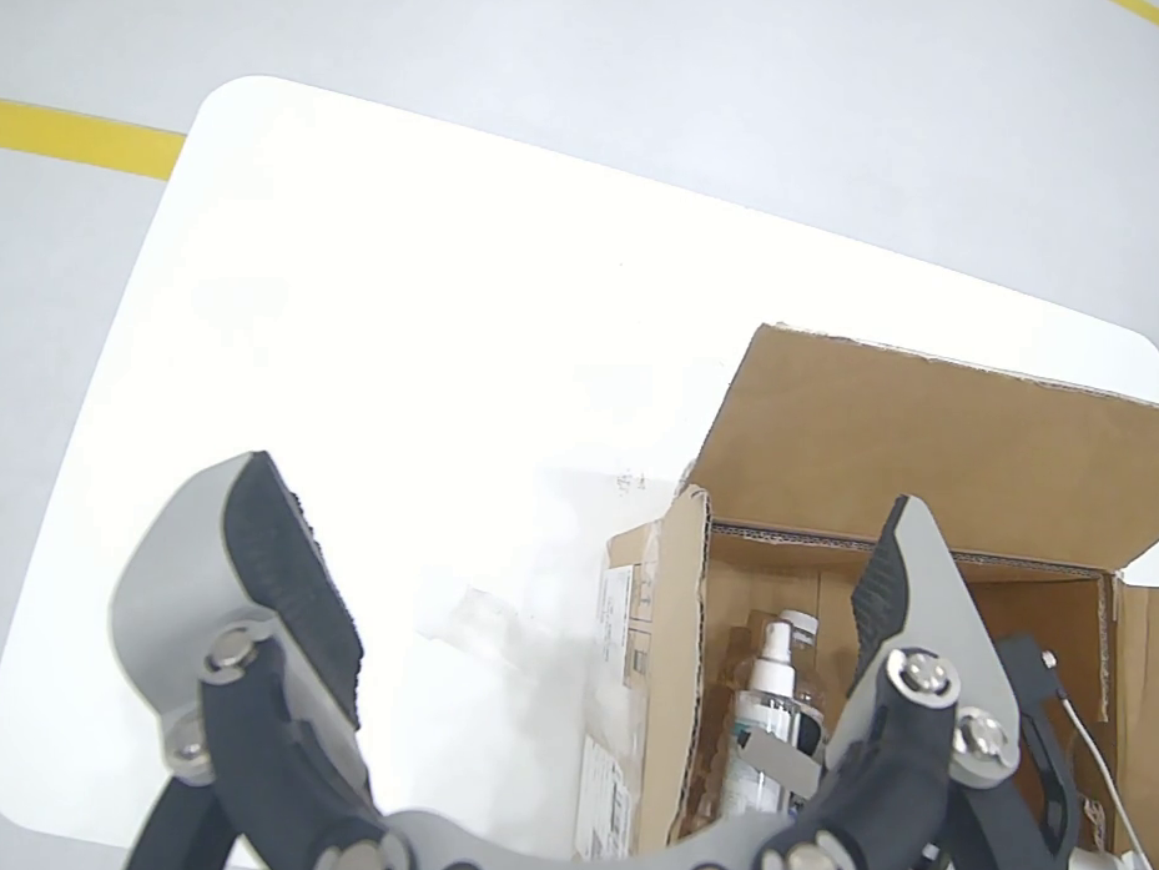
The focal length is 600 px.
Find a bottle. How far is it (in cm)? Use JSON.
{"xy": [765, 702], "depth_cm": 41.5}
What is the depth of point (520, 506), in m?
0.47
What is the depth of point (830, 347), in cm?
23.7
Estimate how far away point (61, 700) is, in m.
0.38
